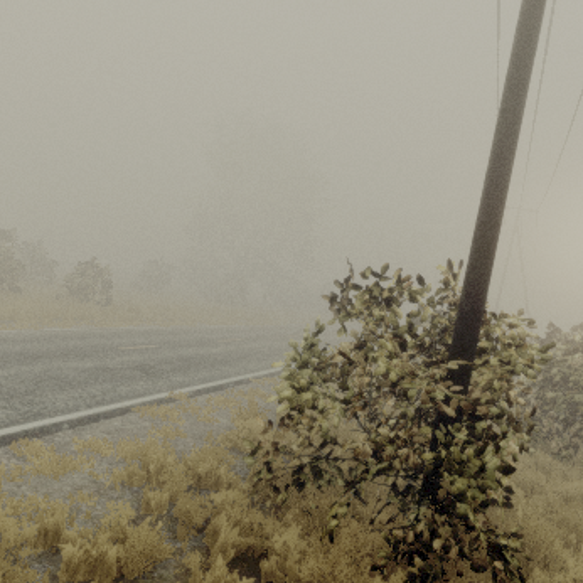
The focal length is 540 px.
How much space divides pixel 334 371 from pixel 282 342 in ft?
59.2

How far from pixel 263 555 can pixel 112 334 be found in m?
13.7

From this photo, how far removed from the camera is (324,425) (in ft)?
21.7

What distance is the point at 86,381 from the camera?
1163 cm

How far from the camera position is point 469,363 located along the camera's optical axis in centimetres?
541

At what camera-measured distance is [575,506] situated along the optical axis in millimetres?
8450

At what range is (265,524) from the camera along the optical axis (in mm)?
6906

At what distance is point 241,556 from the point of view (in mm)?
6328

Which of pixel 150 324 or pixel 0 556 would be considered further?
pixel 150 324

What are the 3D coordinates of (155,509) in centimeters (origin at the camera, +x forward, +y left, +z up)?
(658, 163, -263)

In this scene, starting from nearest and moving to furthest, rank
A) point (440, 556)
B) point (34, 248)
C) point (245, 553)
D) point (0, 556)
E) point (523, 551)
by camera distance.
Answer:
point (0, 556)
point (440, 556)
point (245, 553)
point (523, 551)
point (34, 248)

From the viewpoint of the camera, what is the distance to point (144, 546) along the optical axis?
5268 millimetres

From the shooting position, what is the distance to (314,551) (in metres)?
5.92

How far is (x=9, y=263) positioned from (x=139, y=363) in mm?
14319

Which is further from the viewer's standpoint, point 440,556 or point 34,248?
point 34,248

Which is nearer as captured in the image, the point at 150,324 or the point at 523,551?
the point at 523,551

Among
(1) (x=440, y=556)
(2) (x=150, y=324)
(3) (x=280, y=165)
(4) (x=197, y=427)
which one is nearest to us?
(1) (x=440, y=556)

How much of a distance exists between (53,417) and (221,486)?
347 cm

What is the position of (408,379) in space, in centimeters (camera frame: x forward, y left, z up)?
(550, -121, -91)

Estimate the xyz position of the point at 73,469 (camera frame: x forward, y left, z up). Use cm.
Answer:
(754, 299, -245)

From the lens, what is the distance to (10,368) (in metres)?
11.5
